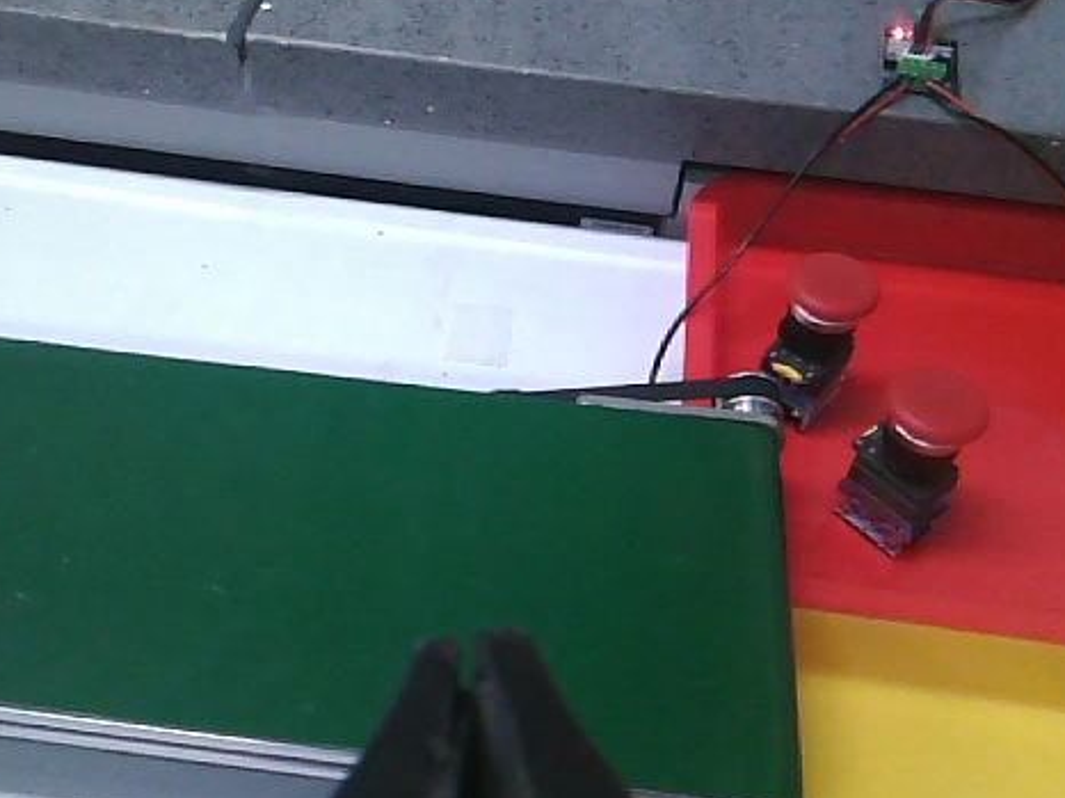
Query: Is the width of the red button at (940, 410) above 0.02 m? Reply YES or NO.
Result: YES
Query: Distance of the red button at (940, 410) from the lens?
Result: 0.421 m
